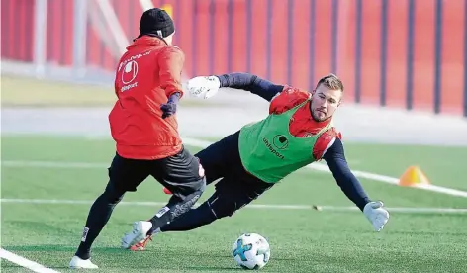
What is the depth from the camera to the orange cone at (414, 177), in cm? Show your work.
Edge pixels: (398, 182), (428, 179)
Physical size across the view ≈ 34.0 cm
Size in the image = √((428 - 398)² + (182 - 179)²) = 30 px
Focal length ≈ 2700 px
Depth = focal length · physical size / size in the image = 2700 · 34.0 / 30 = 3060.0 cm
